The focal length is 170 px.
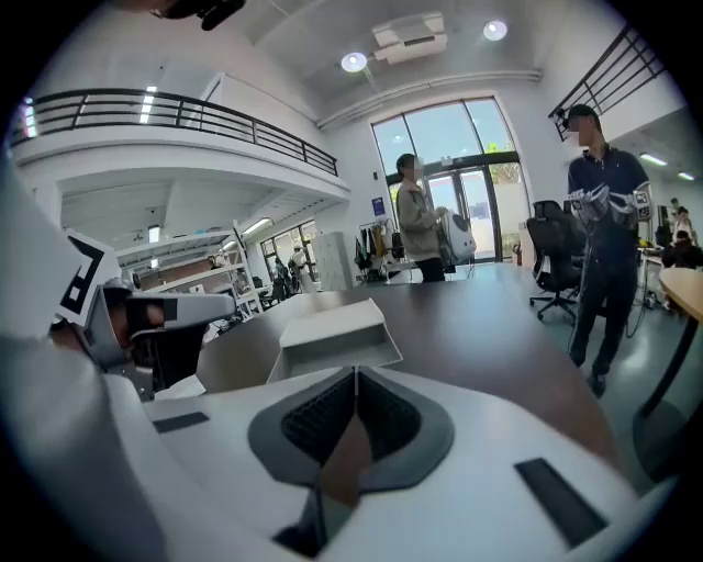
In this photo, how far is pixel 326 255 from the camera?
4.962 meters

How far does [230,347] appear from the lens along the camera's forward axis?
0.545 meters

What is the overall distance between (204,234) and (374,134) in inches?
196.25

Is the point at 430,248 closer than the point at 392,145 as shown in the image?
Yes

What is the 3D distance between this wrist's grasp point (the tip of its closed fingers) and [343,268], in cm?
486.5

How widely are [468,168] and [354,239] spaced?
12.421ft

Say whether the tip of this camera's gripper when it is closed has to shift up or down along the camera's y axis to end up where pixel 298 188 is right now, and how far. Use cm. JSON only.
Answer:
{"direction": "up", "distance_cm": 191.4}

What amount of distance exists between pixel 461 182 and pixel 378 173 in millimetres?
2263

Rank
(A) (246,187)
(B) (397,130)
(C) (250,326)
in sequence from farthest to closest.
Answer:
(B) (397,130) → (A) (246,187) → (C) (250,326)

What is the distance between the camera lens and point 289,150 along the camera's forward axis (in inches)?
117.57

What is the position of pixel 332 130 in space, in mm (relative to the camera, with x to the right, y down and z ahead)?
(-725, -4793, 4146)

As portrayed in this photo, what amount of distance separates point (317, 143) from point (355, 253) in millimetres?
3478

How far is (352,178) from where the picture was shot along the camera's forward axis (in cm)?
441.6

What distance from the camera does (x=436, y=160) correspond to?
359.2 cm

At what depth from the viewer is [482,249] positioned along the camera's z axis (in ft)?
12.544

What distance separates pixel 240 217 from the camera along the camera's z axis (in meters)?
3.850

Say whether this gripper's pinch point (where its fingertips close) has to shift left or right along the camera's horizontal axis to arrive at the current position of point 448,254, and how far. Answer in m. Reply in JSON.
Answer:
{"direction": "right", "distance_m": 0.798}

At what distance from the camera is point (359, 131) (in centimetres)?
390.0

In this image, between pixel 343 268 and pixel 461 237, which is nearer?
pixel 461 237

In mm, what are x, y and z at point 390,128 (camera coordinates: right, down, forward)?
(1018, -4416, 3744)

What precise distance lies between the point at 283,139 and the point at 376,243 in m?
3.218

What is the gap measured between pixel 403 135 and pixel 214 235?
5125mm

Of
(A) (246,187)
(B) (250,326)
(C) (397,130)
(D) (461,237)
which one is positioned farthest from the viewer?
(C) (397,130)

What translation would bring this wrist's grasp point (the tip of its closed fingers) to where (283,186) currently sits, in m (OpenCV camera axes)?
(-1.306, -1.815, 2.572)

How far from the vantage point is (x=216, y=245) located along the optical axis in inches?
80.56

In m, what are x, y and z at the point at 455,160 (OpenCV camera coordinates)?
(2.614, -3.160, 3.384)

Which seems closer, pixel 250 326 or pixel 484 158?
pixel 250 326
